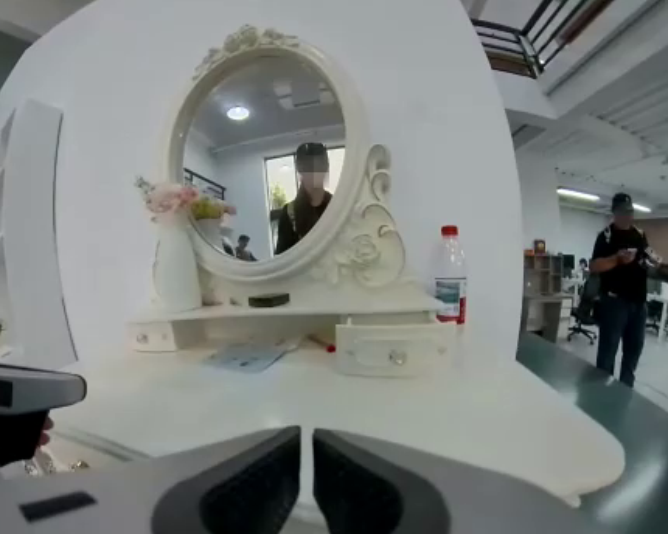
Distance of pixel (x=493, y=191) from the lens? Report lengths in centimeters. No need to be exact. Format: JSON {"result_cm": 50}
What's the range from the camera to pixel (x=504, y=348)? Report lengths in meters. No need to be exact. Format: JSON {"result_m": 0.49}
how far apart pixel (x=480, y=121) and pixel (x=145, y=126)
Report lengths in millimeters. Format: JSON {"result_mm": 922}
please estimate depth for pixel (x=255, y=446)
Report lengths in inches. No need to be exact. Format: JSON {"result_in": 3}
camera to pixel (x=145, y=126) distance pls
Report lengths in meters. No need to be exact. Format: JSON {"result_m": 0.57}
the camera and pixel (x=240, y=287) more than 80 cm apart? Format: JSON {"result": false}
